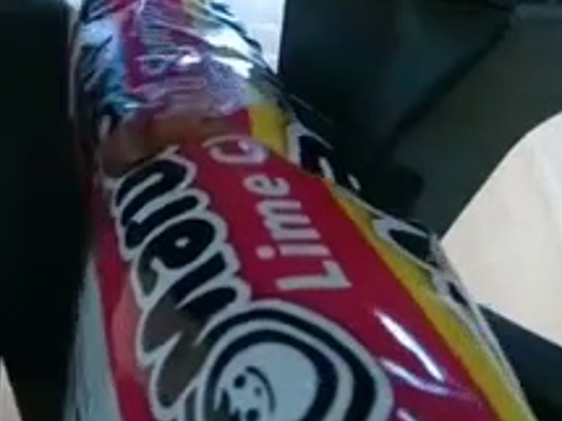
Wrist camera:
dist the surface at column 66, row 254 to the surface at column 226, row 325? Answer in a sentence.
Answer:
The Euclidean distance from the surface at column 66, row 254 to the surface at column 226, row 325 measures 3.2 cm.
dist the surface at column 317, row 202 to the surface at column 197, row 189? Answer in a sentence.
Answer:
The Euclidean distance from the surface at column 317, row 202 to the surface at column 197, row 189 measures 1.1 cm.
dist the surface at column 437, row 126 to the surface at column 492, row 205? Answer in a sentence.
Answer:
The Euclidean distance from the surface at column 437, row 126 to the surface at column 492, row 205 measures 17.0 cm.
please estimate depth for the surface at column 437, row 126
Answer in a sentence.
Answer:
The surface at column 437, row 126 is at a depth of 10.1 cm.
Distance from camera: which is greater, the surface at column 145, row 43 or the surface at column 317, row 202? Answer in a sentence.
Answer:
Between the surface at column 145, row 43 and the surface at column 317, row 202, the greater distance from the camera belongs to the surface at column 145, row 43.
